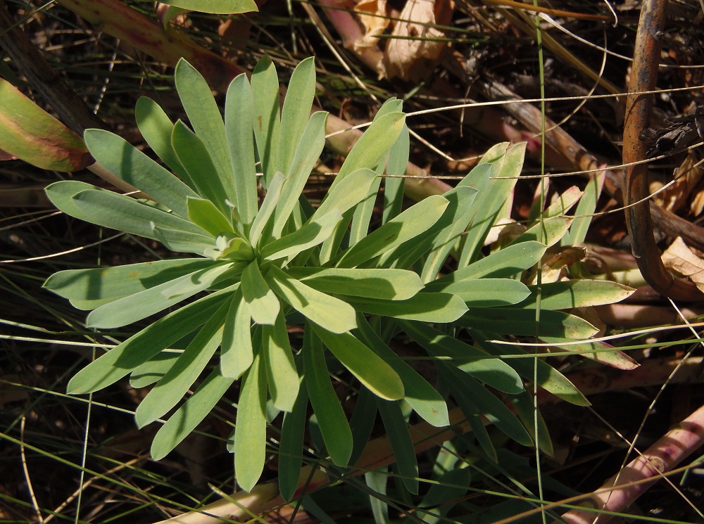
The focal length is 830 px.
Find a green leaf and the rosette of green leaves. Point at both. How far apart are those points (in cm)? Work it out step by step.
Green leaf: at (118, 280), depth ≈ 23.4 cm
Rosette of green leaves: at (253, 266), depth ≈ 23.1 cm
Offset in the image plane ≈ 3.9 cm
Depth offset = 23.4 - 23.1 = 0.3 cm
Total distance = sqrt(offset in the image plane^2 + depth offset^2) = sqrt(3.9^2 + 0.3^2) = 3.9 cm
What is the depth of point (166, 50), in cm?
28.8
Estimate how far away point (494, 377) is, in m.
0.246
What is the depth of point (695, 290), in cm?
30.0
